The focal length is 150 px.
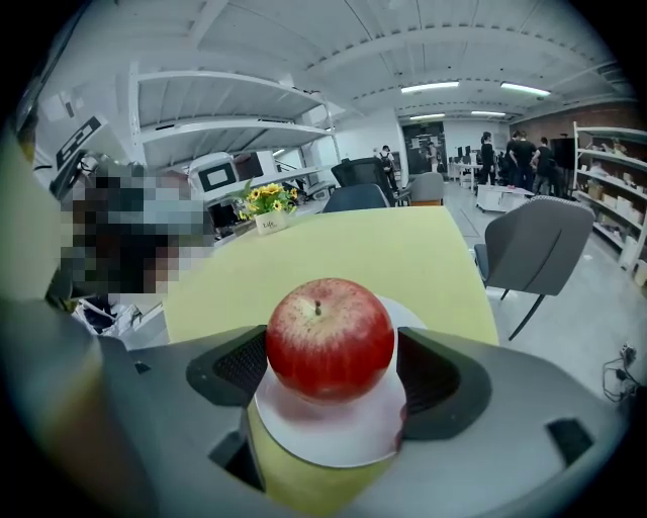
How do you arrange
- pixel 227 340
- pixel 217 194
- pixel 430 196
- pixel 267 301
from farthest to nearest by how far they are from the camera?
pixel 430 196 → pixel 217 194 → pixel 267 301 → pixel 227 340

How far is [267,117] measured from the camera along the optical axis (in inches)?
58.14

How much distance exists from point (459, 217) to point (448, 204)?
0.791 metres

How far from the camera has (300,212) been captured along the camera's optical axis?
150.2cm

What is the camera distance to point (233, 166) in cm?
86.4

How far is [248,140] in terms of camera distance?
1.123m

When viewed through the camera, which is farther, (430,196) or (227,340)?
(430,196)

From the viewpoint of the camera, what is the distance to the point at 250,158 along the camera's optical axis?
1673mm

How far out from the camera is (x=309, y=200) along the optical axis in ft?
6.725

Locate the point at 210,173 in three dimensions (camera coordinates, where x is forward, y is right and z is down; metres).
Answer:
(0.770, -0.751, -0.517)

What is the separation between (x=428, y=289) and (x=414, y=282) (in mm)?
20

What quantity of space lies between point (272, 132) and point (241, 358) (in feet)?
5.244

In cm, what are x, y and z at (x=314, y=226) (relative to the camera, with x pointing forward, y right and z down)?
(49.8, -4.3, -9.3)

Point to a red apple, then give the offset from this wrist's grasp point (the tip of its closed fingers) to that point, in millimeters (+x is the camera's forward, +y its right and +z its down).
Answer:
[329, 338], offset (-41, 7, -14)

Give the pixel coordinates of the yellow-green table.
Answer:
[383, 252]

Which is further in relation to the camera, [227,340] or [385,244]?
[385,244]

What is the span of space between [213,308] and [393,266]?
1.036ft

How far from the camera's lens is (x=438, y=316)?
130mm

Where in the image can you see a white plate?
(325, 439)

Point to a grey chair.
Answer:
[531,248]

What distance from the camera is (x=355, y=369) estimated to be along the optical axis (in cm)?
6.1
